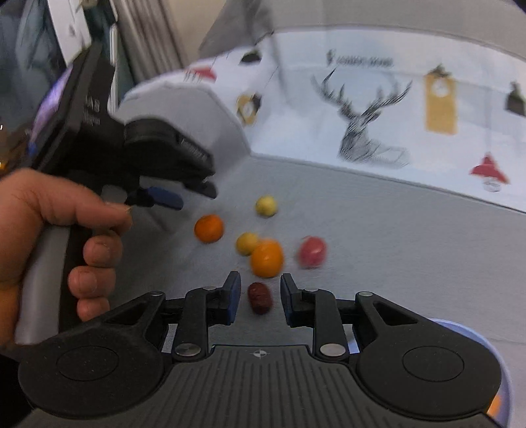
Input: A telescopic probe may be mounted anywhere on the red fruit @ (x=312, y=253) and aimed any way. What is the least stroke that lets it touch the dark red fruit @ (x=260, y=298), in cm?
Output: 4.1 centimeters
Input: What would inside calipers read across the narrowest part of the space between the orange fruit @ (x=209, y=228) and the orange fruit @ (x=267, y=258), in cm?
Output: 6.6 centimeters
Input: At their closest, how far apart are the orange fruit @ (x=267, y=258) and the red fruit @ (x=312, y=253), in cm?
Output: 1.7 centimeters
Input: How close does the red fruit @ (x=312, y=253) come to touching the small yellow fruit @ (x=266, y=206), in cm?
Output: 6.9 centimeters
